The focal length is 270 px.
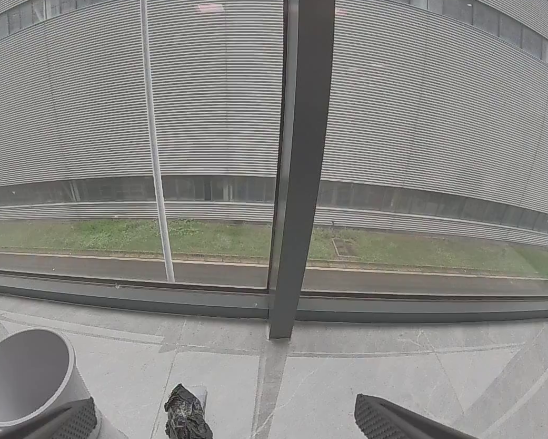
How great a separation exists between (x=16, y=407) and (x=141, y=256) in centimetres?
55.8

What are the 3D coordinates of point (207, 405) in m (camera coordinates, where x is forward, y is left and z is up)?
(0.528, 0.144, -0.432)

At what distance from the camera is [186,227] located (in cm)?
76.1

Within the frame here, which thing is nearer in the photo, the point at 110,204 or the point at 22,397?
the point at 22,397

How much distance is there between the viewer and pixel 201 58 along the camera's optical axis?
58.3 cm

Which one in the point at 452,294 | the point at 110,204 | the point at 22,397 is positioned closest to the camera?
the point at 22,397

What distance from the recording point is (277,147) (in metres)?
0.686

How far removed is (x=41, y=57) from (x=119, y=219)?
1.712ft

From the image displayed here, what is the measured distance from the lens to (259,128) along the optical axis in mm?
666

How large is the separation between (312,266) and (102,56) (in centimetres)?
82.6

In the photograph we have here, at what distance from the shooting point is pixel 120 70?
0.569 meters

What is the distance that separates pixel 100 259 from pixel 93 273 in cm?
7.4

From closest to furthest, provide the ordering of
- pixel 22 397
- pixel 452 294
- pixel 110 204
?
pixel 22 397, pixel 110 204, pixel 452 294

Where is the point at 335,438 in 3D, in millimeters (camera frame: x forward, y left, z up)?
(489, -158, -474)

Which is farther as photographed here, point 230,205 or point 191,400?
point 230,205

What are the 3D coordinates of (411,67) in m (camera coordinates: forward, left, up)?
(0.621, -0.348, 0.377)

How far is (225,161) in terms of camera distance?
69.3 centimetres

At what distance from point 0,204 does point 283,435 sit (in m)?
1.140

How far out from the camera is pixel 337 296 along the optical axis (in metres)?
0.868

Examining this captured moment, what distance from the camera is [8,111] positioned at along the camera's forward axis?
548 millimetres

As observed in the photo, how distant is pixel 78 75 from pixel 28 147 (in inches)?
11.10

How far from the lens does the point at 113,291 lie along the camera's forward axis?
77.8cm

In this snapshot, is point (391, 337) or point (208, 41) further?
point (391, 337)
